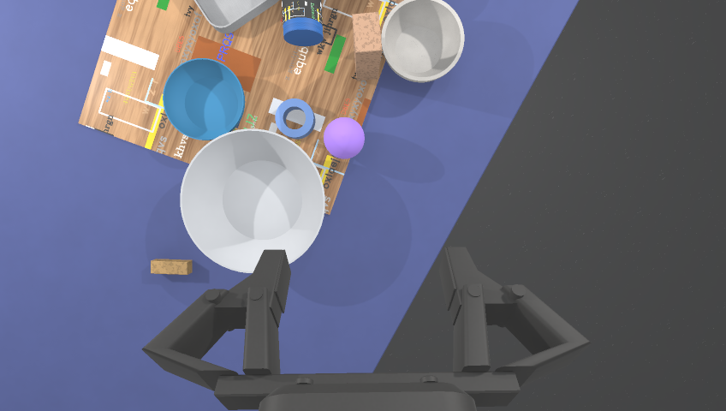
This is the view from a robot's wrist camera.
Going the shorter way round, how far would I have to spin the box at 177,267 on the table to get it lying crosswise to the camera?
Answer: ~2°
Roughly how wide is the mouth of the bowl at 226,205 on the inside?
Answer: ~18.8 cm
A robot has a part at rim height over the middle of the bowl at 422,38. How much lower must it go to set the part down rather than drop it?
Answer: ~3.5 cm
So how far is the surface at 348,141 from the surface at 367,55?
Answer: ~10.6 cm
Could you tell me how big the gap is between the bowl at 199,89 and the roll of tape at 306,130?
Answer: ~4.2 cm
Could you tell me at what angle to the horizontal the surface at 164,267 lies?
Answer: ~0°
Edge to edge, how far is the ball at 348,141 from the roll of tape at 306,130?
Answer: ~2.2 cm
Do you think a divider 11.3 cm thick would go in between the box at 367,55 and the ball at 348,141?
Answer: nope
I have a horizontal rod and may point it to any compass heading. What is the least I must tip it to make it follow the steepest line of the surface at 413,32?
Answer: ~0°
